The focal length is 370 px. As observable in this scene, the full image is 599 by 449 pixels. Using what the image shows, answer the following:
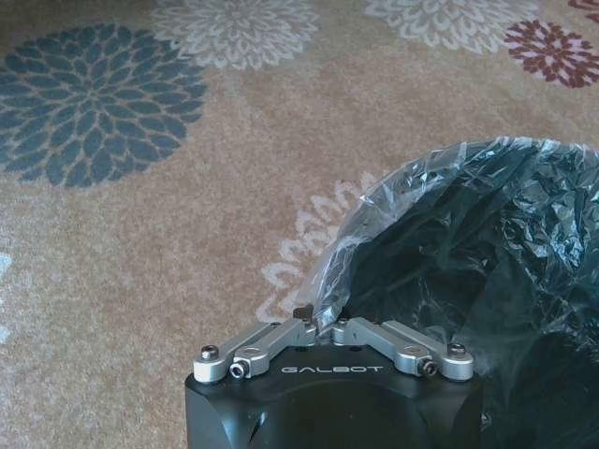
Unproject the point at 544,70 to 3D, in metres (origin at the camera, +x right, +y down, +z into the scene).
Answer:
(0.505, -0.331, 0.759)

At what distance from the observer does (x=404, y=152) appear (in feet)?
2.04

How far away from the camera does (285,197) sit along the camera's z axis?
22.08 inches

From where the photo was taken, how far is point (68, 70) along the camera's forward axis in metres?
0.64

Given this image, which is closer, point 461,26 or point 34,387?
point 34,387

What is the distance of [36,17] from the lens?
69.5 centimetres

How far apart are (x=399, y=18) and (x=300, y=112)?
368 mm

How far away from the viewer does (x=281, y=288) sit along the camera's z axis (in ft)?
1.62

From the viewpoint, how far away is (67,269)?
48.1 centimetres

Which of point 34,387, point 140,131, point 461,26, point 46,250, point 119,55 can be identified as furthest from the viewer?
point 461,26

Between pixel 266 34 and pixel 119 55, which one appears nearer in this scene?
pixel 119 55

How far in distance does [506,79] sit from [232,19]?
56.7cm

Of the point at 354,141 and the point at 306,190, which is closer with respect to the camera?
the point at 306,190

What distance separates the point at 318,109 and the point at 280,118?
0.234 feet

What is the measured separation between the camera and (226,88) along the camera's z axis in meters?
0.66

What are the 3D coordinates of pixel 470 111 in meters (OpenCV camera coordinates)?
(0.315, -0.220, 0.683)

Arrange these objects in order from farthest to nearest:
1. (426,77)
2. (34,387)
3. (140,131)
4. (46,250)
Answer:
(426,77) > (140,131) > (46,250) > (34,387)

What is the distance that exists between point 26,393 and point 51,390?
0.085 ft

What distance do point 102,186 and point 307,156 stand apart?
1.031 feet

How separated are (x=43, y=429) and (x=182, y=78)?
1.829ft

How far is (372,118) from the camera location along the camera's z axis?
653 millimetres

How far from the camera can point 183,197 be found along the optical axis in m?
0.55

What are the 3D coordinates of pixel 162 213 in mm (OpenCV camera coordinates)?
(-200, -23, 530)
